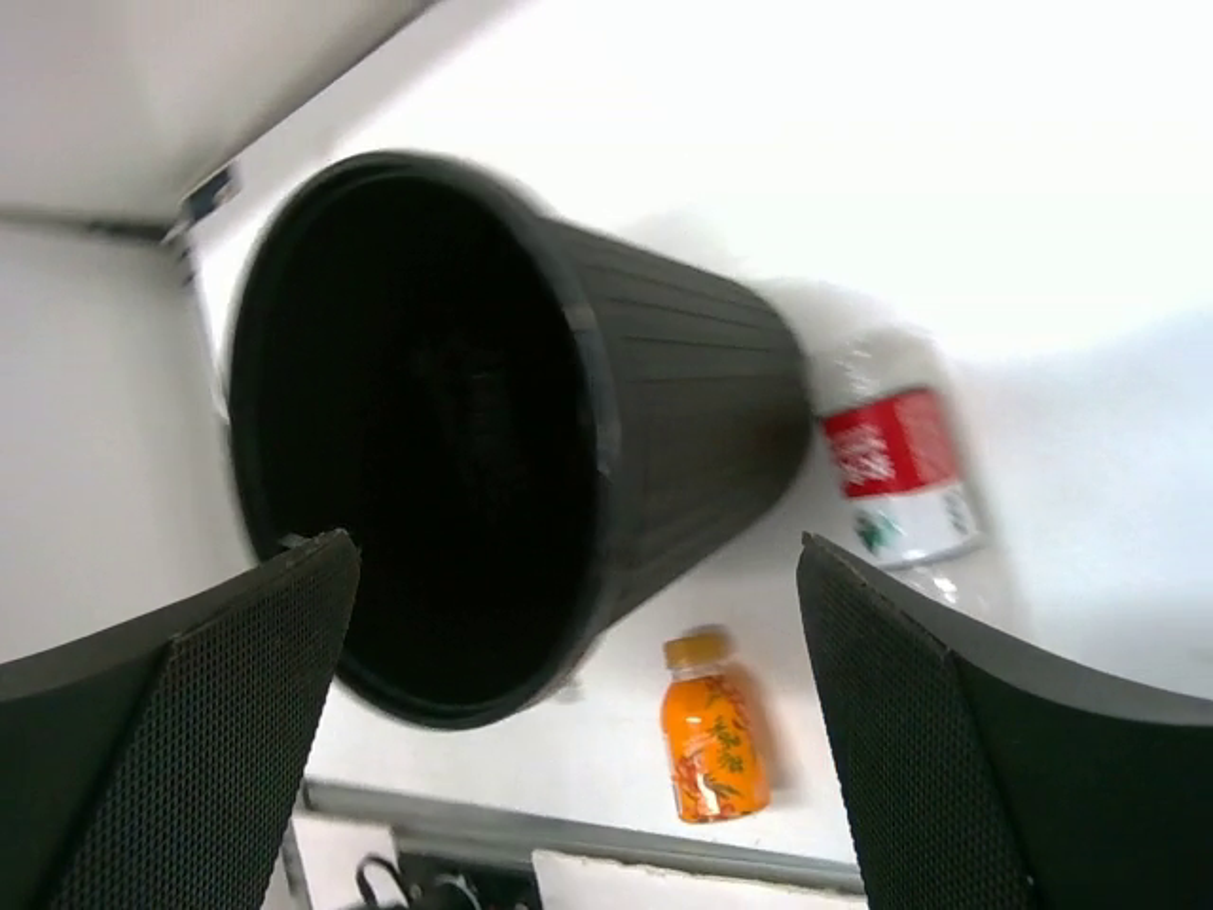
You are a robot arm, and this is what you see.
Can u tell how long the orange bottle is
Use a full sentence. The true length of the orange bottle, not its pixel size, is 0.115 m.
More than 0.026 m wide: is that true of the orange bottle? yes
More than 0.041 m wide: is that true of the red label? yes
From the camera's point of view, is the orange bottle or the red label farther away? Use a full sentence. Between the orange bottle and the red label, the one that lies farther from the camera is the orange bottle.
